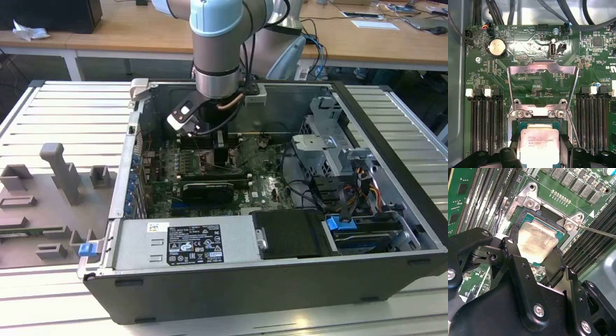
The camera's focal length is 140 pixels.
### So how much further back is pixel (x=550, y=247) than pixel (x=486, y=196), then?
a) 36 mm b) 20 mm
b

### So how much further back is pixel (x=598, y=203) than pixel (x=452, y=211), then (mm)?
20 mm.

### So how much further back is the cpu at (x=537, y=238) than pixel (x=513, y=295), then?
a) 38 mm b) 71 mm
b

### Estimate how far from the lens pixel (x=581, y=250) is.
a) 165 mm b) 78 mm
a

### Along the viewing direction, how far away is pixel (x=558, y=226)?
a) 145 mm b) 71 mm c) 209 mm d) 101 mm
a

### Now find how far the cpu at (x=537, y=238) is from pixel (x=550, y=247). Give it in mm.
18 mm.

### Between pixel (x=486, y=196) and pixel (x=558, y=226), how far is it?
a) 77 mm b) 38 mm c) 18 mm d) 158 mm
a

### Estimate the real-world distance between pixel (x=581, y=250) and pixel (x=452, y=211).
a) 139 mm b) 92 mm c) 41 mm d) 61 mm
a

